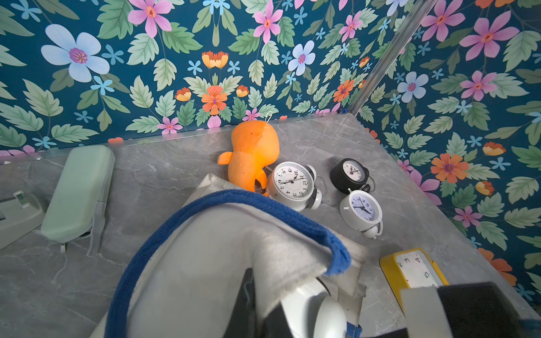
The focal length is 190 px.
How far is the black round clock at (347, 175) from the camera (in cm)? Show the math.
Real span ~ 9.6 cm
Edge pixels: (330, 177), (368, 174)
Apparent span = sqrt((368 - 330)**2 + (177 - 174)**2) = 38 px
Distance = focal length * real span / apparent span = 190 * 9.6 / 38 = 48.0 cm
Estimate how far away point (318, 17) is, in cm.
45.5
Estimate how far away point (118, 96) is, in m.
0.405
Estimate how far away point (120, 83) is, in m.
0.390
